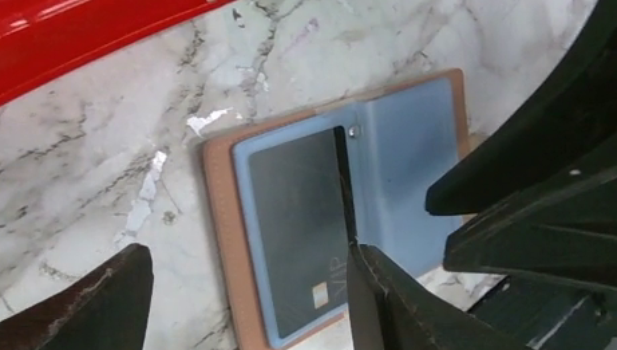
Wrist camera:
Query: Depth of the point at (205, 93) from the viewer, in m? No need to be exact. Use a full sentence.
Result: From where the picture was taken, the point at (205, 93) is about 0.23 meters away.
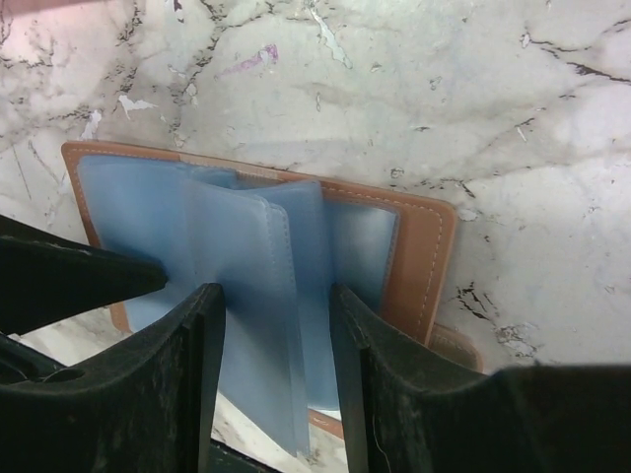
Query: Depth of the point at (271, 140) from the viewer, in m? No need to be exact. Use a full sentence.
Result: From where the picture was taken, the point at (271, 140) is about 0.14 meters away.
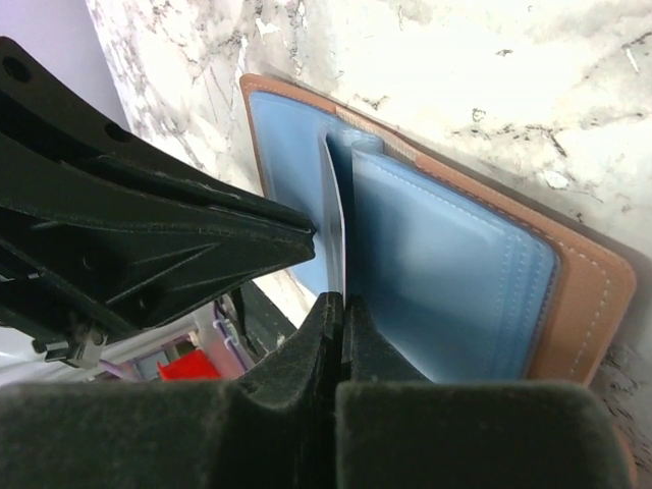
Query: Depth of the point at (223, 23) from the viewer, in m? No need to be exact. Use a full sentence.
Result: From where the picture was taken, the point at (223, 23) is about 0.21 meters away.
